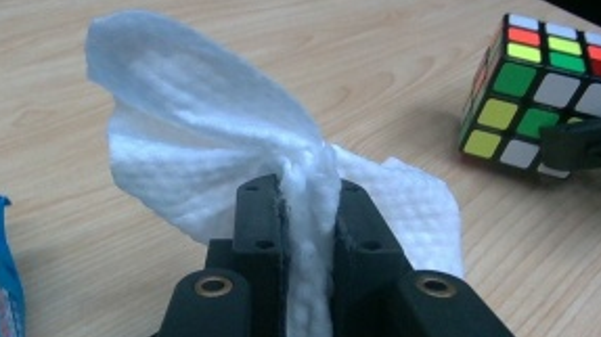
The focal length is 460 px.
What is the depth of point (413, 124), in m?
0.28
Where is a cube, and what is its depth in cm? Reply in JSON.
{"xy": [553, 80], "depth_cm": 20.2}
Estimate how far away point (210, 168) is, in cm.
12.8
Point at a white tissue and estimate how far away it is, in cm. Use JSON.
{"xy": [210, 128], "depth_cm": 13.0}
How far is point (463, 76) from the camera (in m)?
0.32
